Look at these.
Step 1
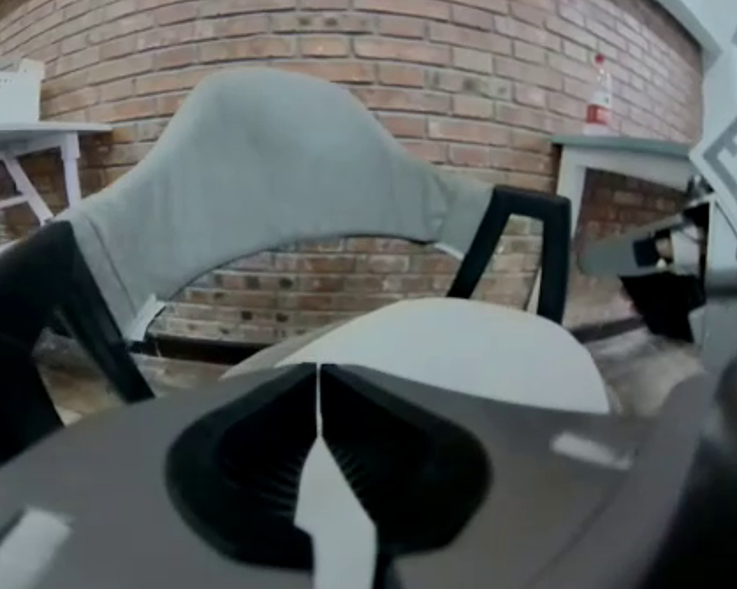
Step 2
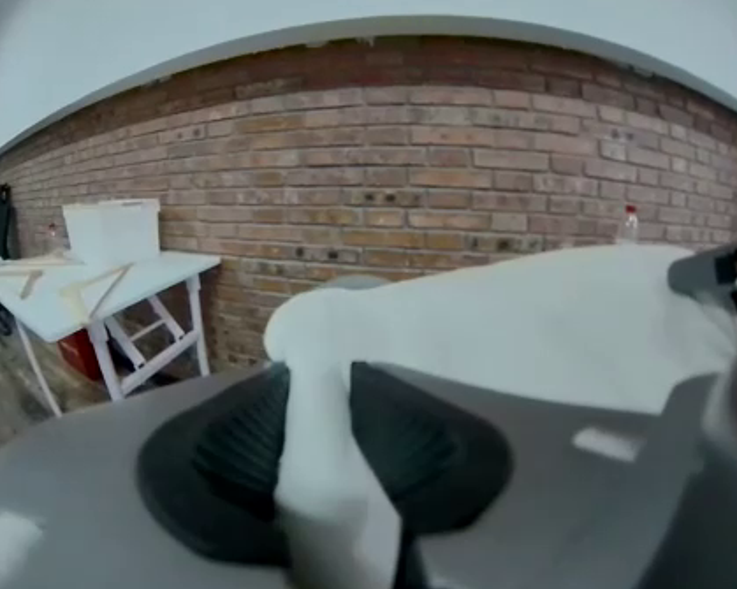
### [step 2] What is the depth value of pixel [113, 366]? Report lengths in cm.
45.4

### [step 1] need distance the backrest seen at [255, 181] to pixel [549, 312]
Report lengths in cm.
43.5

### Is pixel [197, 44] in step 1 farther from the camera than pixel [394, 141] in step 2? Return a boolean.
False

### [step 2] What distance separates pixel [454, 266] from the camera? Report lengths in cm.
79.6

